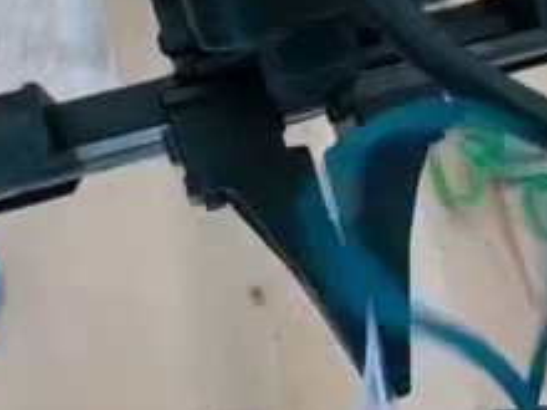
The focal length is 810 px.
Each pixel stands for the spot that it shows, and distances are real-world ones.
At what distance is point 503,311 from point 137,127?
0.828ft

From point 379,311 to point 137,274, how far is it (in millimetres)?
219

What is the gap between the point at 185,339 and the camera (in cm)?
38.9

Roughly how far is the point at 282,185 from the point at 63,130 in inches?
2.03

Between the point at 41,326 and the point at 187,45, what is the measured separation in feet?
0.759

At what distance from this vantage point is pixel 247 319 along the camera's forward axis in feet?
1.297

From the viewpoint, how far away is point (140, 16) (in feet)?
1.649

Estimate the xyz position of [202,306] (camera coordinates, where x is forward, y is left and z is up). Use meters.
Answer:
(0.399, 0.032, -0.049)

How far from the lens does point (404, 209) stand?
20.6 cm

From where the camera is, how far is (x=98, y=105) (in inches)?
8.19

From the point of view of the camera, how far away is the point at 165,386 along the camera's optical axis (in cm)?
37.6

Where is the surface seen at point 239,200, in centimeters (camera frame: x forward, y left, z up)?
(19.8, 0.7, 0.1)

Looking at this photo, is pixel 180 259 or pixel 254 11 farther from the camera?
pixel 180 259

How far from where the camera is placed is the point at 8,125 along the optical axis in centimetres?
19.2

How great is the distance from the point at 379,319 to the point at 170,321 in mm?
201

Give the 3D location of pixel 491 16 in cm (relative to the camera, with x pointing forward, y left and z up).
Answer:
(20.9, -5.7, 4.9)

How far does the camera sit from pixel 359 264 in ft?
0.682

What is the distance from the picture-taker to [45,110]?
19.6cm

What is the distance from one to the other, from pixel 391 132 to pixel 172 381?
21.7cm
